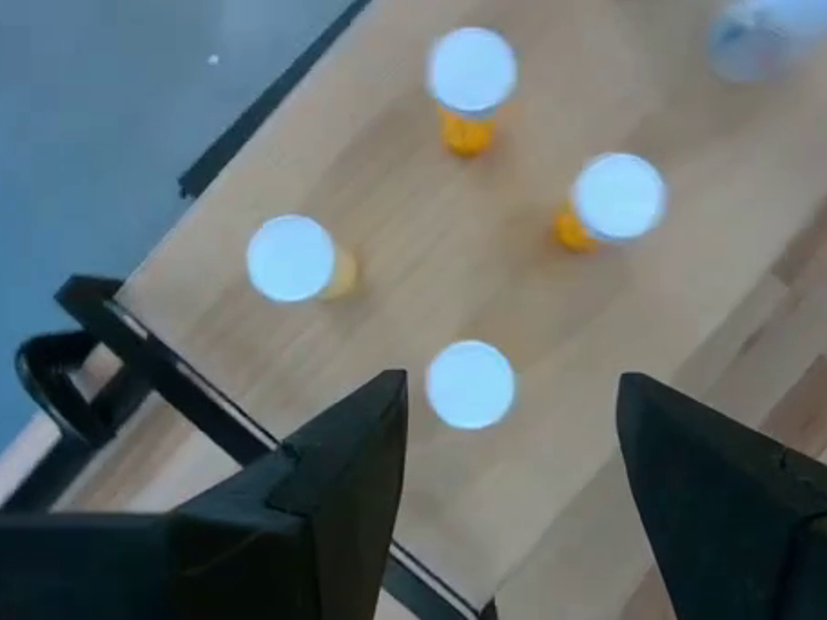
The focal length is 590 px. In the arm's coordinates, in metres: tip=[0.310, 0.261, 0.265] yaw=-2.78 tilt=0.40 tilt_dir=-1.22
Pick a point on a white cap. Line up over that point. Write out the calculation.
White cap: at (468, 374)
Spot straight below the gripper: (503, 374)
Error right in the image ≈ -0.011 m
Error up in the image ≈ 0.000 m
Image right, in the arm's axes = (cos(yaw), sin(yaw)) = (cos(-2.78), sin(-2.78)) = (-0.935, -0.354)
Image up, in the arm's axes = (-sin(yaw), cos(yaw)) = (0.354, -0.935)
Move = error right × image right + error up × image up = -0.011 × (-0.935, -0.354) + 0.000 × (0.354, -0.935) = (0.010, 0.004) m
Goal = tip + move = (0.310, 0.261) + (0.010, 0.004) = (0.320, 0.265) m
Length of the move = √(0.010² + 0.004²) = 0.011 m
Lined up before the move (within 0.02 m)? 0.011 < 0.02, so yes
